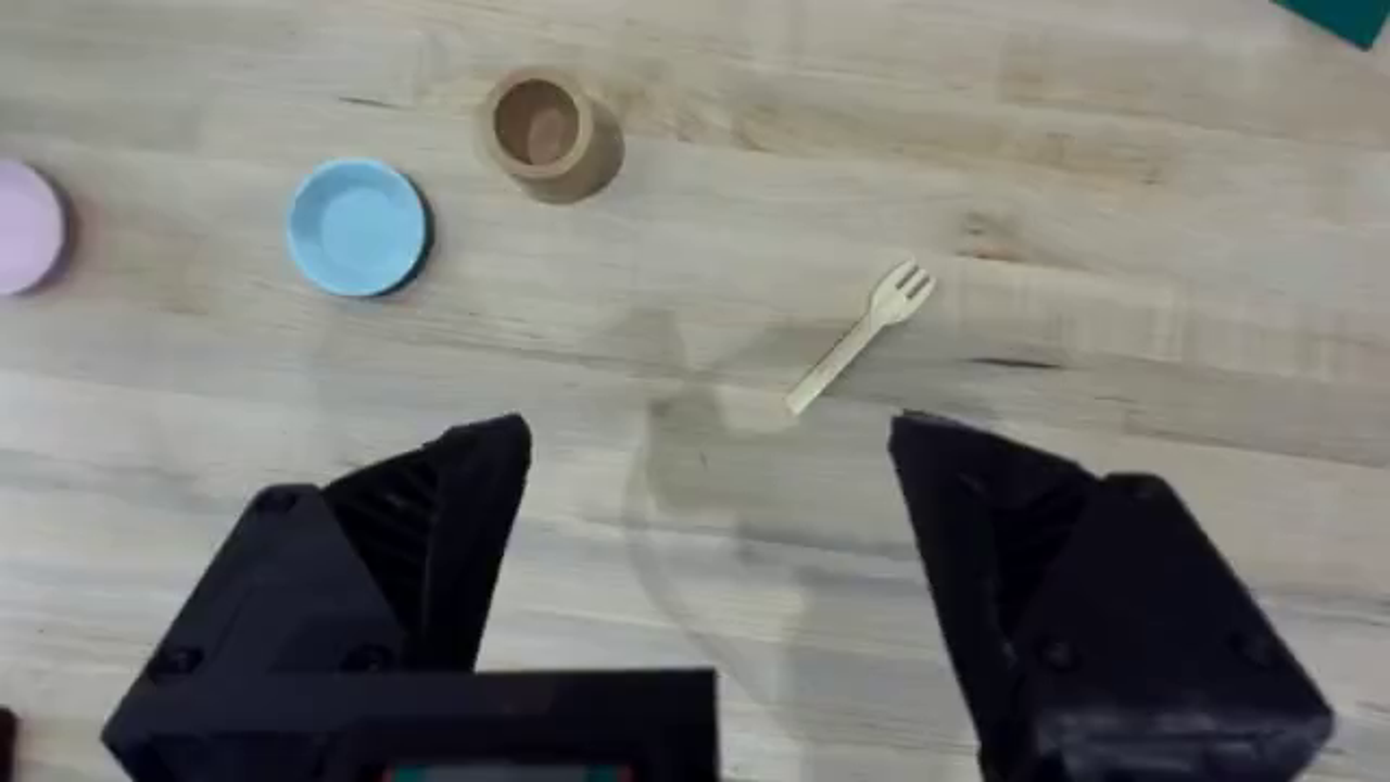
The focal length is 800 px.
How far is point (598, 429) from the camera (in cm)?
46.3
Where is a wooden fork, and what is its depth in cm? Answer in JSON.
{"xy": [865, 337], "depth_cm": 45.7}
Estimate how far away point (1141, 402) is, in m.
0.462
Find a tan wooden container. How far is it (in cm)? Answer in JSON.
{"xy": [539, 131], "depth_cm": 43.3}
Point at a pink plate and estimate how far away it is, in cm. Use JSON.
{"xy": [20, 224], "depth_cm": 45.3}
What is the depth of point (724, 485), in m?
0.463
